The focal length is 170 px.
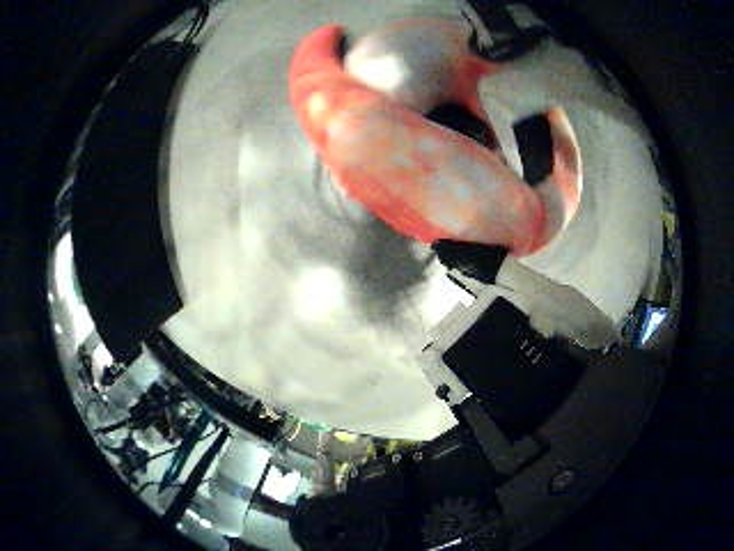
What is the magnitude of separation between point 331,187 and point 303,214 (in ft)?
0.078

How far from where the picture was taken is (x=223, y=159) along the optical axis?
0.292ft

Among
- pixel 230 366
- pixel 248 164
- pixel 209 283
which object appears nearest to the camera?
pixel 248 164

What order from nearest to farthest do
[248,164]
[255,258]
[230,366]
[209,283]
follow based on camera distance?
1. [248,164]
2. [255,258]
3. [209,283]
4. [230,366]

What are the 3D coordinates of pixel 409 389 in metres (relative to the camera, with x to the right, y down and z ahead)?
(0.046, 0.118, 0.150)

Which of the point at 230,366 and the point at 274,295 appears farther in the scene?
the point at 230,366

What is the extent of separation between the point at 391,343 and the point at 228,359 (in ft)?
0.795

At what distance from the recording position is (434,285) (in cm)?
10.4

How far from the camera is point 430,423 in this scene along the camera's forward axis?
0.184 meters

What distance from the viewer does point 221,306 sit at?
0.484 ft

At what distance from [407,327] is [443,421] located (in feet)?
0.650

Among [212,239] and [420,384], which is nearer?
[212,239]

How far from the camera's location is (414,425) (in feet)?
0.627

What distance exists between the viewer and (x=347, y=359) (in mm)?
143

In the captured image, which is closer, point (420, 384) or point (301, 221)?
point (301, 221)

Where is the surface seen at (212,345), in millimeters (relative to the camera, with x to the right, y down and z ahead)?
(-225, 110, 191)

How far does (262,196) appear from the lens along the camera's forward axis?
0.097 meters

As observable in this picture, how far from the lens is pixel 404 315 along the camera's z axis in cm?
11.6

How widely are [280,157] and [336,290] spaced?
3.62 inches

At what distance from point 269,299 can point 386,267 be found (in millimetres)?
97

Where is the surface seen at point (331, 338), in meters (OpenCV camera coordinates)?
(-0.026, 0.055, 0.135)

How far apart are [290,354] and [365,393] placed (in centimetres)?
9.0

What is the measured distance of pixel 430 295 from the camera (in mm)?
107
